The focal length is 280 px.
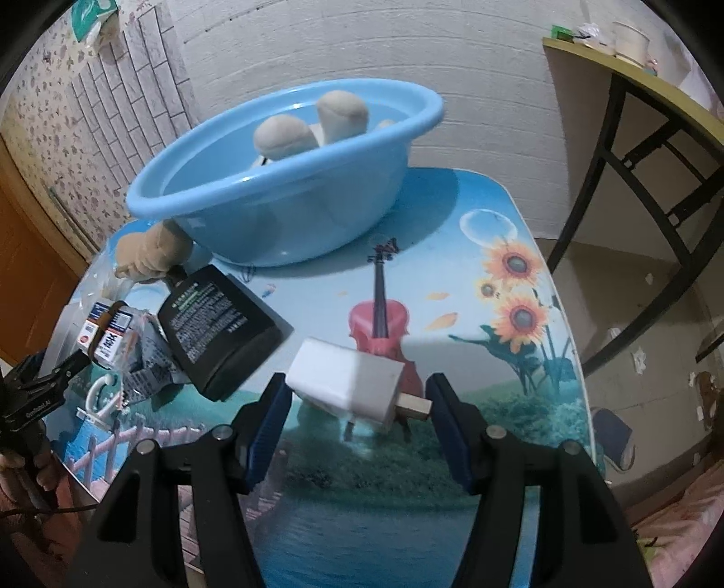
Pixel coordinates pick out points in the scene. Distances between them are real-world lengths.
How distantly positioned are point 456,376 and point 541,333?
0.209 feet

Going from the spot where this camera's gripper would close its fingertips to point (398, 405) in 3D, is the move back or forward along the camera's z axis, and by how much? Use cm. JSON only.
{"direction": "back", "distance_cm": 2.9}

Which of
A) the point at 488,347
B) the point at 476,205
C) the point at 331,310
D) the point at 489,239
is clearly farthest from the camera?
the point at 476,205

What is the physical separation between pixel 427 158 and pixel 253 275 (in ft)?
2.101

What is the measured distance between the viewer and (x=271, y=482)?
11.4 cm

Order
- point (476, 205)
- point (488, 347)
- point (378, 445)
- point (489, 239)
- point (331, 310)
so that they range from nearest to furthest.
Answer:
point (378, 445)
point (488, 347)
point (331, 310)
point (489, 239)
point (476, 205)

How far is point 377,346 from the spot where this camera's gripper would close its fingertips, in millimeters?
29

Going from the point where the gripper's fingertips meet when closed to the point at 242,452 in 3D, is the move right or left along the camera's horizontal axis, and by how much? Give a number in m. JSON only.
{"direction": "left", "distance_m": 0.035}

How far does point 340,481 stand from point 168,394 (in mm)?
127

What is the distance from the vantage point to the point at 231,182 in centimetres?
9.8

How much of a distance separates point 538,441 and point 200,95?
92.9 cm

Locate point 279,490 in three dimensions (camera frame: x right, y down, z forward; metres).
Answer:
(-0.040, 0.092, 0.112)

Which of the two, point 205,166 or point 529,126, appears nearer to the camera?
point 205,166

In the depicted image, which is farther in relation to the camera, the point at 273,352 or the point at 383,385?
the point at 273,352

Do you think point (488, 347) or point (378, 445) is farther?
point (488, 347)

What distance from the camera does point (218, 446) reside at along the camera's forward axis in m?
0.066

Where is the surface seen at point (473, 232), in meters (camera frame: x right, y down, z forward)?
(0.089, -0.056, 0.199)

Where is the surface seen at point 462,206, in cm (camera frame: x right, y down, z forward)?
(8.9, -8.5, 21.9)

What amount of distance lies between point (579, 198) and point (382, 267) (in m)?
0.725

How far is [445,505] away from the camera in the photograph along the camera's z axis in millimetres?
99

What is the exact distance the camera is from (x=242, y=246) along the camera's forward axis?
0.527 ft

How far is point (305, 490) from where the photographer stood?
11.1cm

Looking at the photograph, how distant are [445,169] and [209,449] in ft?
0.981

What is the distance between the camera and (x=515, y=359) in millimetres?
137

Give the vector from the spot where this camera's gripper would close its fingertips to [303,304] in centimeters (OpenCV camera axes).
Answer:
(-3.7, -3.7, 4.9)

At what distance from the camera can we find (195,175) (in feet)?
0.724

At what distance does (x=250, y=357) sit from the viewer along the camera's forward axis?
143 mm
